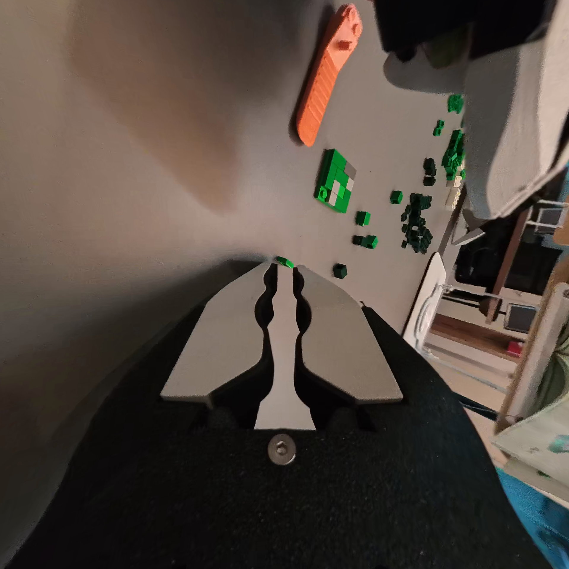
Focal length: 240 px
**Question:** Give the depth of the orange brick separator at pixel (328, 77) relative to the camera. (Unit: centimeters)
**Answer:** ~13.4 centimeters

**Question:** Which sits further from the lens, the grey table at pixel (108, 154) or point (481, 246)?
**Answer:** point (481, 246)

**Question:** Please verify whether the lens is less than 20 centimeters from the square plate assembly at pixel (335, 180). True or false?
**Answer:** true

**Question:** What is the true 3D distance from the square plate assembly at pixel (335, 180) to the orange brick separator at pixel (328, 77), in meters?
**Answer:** ~0.055 meters

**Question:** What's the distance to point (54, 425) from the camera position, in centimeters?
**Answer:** ~9.0 centimeters

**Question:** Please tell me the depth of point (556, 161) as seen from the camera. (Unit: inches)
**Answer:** ~3.0 inches

